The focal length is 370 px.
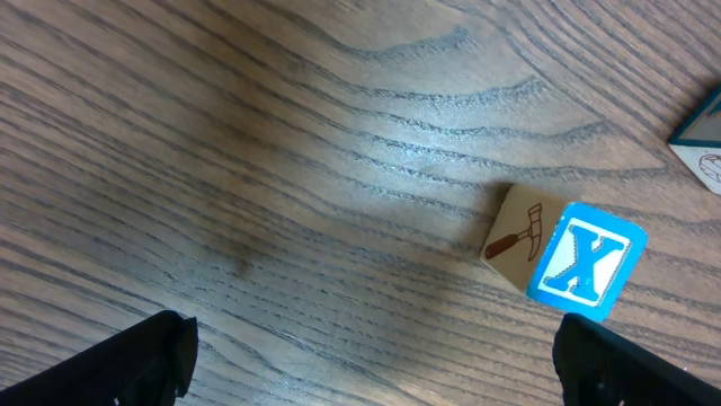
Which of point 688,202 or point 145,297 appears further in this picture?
point 688,202

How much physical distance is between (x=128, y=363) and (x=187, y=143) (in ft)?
0.211

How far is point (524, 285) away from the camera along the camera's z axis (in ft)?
0.351

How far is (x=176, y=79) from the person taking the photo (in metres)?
0.110

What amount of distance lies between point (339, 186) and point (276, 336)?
0.193 ft

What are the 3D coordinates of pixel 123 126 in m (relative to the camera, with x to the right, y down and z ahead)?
(-0.073, -0.023, 0.111)

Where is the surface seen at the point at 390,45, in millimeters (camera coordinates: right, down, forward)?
(9, -50, 116)

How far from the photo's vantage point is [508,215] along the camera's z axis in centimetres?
12.6

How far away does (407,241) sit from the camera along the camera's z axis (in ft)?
0.427

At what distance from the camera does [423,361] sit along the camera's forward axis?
5.57 inches

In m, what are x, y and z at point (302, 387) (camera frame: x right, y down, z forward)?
(-0.022, 0.069, 0.137)

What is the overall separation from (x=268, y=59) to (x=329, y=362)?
0.108 metres

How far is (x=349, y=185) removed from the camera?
123 millimetres

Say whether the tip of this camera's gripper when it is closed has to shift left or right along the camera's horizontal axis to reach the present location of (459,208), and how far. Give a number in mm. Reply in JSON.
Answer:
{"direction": "right", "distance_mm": 36}

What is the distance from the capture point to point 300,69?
11.4 centimetres

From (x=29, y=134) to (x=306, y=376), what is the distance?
11.9 cm

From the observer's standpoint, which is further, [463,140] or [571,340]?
[463,140]

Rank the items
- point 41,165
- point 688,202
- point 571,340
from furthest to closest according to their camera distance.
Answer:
point 688,202
point 41,165
point 571,340

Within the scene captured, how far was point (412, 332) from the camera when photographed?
13.8cm

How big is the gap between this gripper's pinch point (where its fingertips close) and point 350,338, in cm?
4.3

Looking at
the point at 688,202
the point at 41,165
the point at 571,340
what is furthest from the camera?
the point at 688,202

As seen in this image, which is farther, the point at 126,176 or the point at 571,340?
the point at 126,176

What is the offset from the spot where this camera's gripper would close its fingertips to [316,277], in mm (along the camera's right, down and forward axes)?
(-15, -8, 33)

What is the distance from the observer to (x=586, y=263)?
4.18 inches

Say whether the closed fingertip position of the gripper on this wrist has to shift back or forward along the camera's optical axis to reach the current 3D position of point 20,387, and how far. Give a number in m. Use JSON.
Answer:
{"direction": "back", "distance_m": 0.033}

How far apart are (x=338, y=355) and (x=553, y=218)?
0.088 meters
